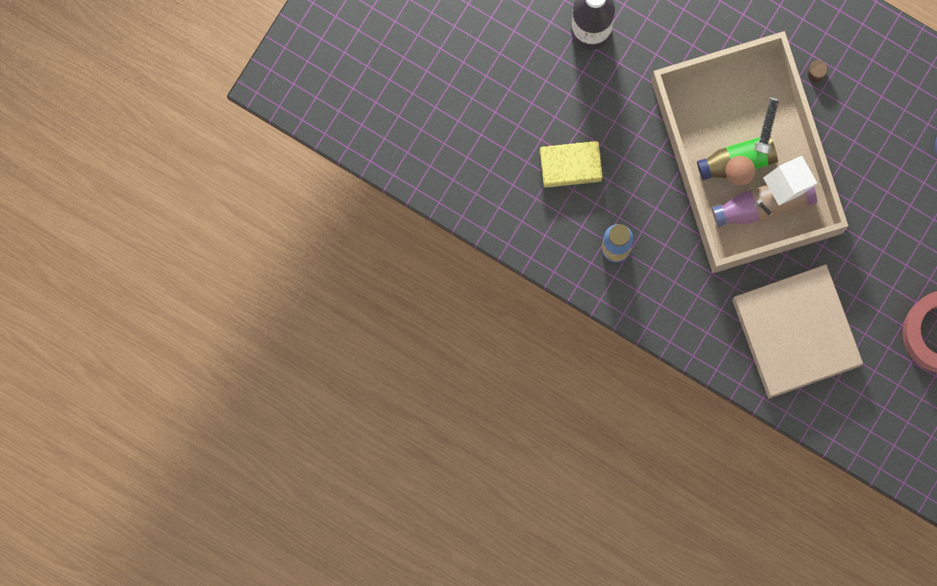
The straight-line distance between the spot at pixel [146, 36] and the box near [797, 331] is 1.35 m.
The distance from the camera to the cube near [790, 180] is 4.43 m.
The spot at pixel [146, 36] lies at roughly 5.21 m from the camera.
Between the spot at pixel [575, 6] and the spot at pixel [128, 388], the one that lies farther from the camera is the spot at pixel [128, 388].
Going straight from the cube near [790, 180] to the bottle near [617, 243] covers 0.27 m.
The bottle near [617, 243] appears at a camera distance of 4.40 m.
